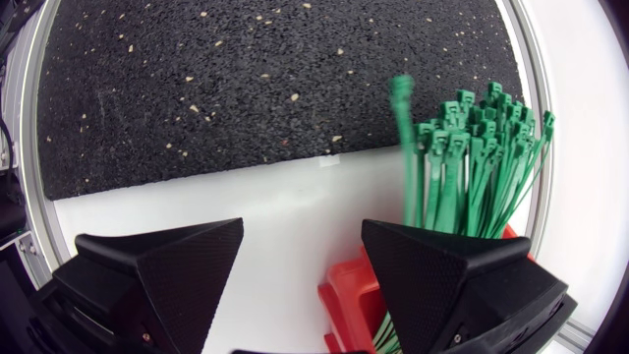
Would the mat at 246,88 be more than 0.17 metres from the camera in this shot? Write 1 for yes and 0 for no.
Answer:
0
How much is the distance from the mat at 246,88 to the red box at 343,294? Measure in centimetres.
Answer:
Just about 12.8 centimetres.
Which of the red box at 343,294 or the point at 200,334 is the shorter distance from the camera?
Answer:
The point at 200,334 sits closer.
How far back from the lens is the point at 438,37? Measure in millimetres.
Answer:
Estimated at 153 millimetres.
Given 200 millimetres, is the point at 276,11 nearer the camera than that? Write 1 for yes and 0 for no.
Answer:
1
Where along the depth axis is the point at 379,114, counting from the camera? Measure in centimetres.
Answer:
I'd estimate 14.9 centimetres.
